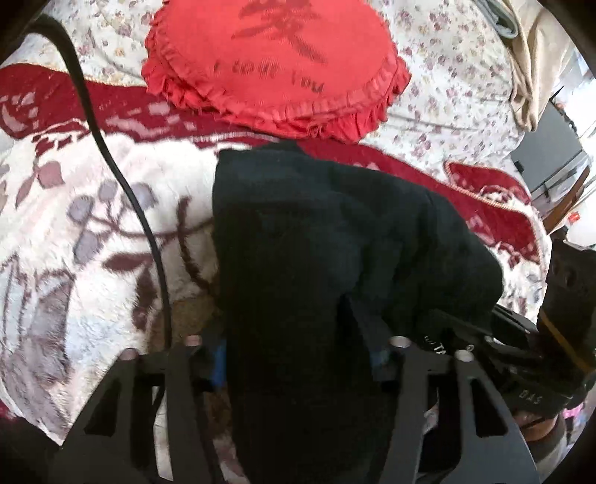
- proximity winner the point at (108,225) vs the point at (331,142): the point at (108,225)
- lens-to-point at (350,323) distance: 9.5 cm
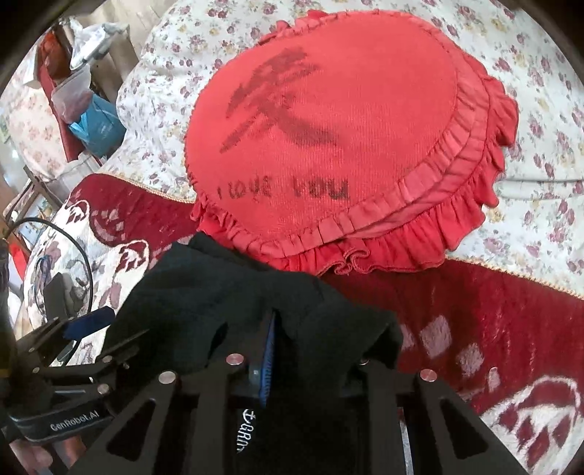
- lens-to-point at (179,262) distance: 16.4 cm
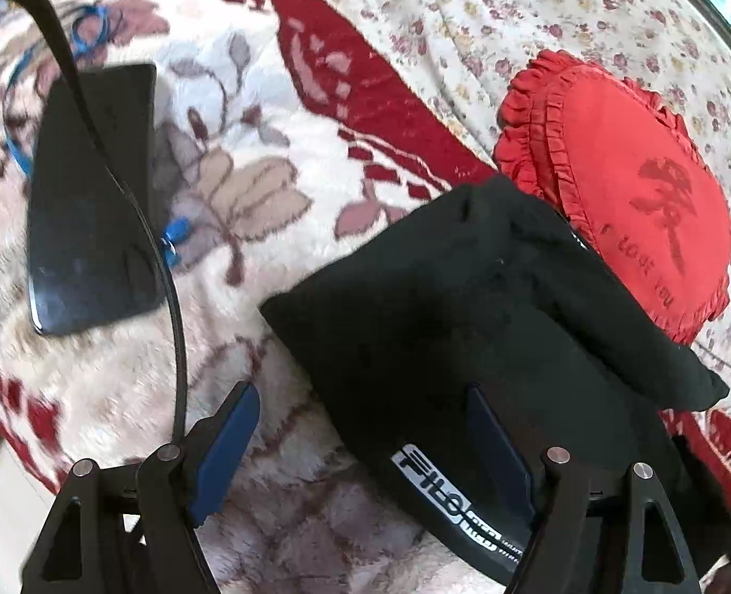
- lens-to-point at (170,472) distance: 6.0 cm
